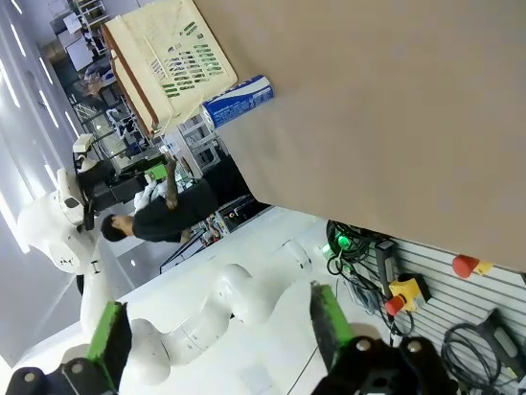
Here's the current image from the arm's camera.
- Considering only width, is the blue can @ 238,101 narrow enough to pass between fingers opened to 100 mm? (yes/no)
= yes
- what move in the camera's directions, left/right, up/down and forward/back, gets the blue can @ 238,101 to where the basket @ 171,58 is? (Unit: millimetres) Use signs: + is right and down and forward.
= -136, -129, 93
